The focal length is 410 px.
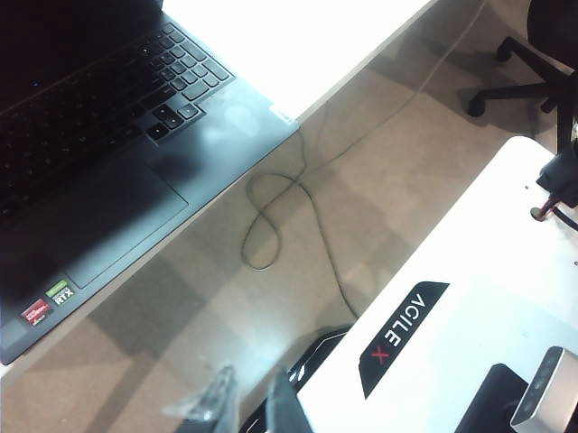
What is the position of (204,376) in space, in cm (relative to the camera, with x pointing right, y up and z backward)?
(-23.2, -40.0, -103.5)

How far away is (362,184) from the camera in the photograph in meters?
1.38

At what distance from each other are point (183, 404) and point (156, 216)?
77.4cm

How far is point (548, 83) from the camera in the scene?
5.076 feet

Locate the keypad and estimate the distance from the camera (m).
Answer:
(186,67), 0.475 m

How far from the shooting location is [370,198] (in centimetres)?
136.1

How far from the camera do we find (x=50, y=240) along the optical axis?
1.187ft

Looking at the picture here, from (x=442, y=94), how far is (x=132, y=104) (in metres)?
1.46

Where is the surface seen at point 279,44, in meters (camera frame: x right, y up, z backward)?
(-0.023, 0.232, -0.550)

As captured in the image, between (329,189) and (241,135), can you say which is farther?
(329,189)

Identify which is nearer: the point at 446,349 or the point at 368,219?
the point at 446,349

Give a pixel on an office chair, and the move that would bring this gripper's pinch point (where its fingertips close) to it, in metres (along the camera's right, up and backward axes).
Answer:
[533, 63], offset (0.941, 0.647, -1.528)

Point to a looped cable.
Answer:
[294,182]

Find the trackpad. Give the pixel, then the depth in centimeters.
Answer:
(99, 216), 38.0 centimeters

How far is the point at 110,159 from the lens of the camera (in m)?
0.41

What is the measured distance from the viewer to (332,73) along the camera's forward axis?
0.54 metres

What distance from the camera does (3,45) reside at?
0.40 metres

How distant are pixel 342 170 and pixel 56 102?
3.439 ft

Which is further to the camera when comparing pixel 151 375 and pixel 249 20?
pixel 151 375

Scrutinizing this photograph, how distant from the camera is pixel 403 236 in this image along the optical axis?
131.5 centimetres

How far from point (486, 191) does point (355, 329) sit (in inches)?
9.64
